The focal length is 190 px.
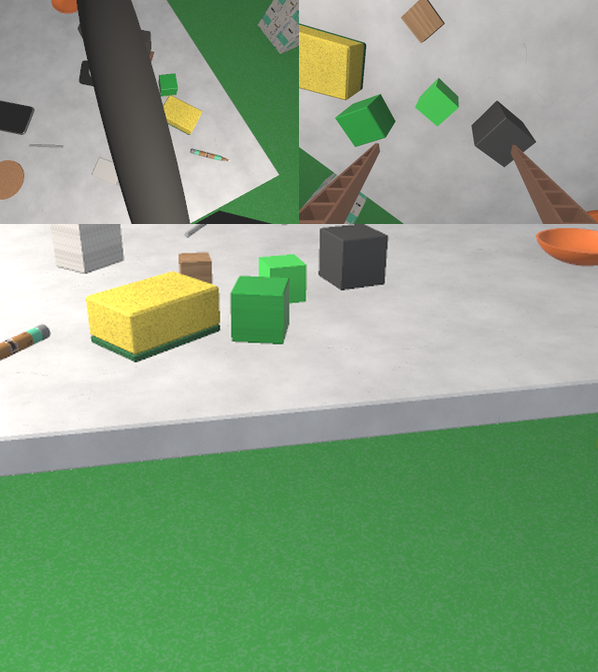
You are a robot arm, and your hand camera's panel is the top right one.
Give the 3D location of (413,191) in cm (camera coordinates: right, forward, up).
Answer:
(-6.1, 32.1, -13.8)

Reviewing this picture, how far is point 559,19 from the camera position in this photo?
20.1 centimetres

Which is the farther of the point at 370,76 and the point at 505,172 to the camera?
the point at 505,172

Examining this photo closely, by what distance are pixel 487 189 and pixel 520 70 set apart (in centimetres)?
20.1

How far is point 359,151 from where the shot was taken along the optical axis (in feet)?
0.94

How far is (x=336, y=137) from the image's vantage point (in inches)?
10.91

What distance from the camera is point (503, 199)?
32.3 centimetres

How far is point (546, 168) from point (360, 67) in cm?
30.1

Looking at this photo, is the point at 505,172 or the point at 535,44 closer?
the point at 535,44

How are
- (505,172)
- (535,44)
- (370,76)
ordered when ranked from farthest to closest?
(505,172) → (370,76) → (535,44)

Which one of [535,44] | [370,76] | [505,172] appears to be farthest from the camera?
[505,172]

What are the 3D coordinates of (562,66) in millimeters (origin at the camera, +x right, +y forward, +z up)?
(136, 222, 54)

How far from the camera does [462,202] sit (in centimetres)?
32.9

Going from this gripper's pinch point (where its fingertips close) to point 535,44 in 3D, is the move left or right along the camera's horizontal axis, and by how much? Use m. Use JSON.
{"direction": "right", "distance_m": 0.101}

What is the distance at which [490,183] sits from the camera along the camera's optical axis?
0.31m

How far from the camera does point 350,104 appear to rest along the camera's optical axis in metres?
0.25

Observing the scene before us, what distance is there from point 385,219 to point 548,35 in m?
1.89

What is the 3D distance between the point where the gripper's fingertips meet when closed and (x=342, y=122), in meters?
0.14

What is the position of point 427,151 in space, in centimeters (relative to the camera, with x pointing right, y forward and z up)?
(-3.2, 28.3, -6.0)

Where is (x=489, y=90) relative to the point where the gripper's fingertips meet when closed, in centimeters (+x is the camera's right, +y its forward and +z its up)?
(5.4, 9.3, 5.6)

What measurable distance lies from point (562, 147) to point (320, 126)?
353mm

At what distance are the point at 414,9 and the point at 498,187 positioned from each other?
28.5cm

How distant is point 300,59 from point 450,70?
0.16 m

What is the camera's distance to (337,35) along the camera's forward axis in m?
0.21

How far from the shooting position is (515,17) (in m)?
0.20

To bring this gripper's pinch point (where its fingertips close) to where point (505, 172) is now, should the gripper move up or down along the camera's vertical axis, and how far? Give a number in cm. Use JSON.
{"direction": "down", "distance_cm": 6.8}
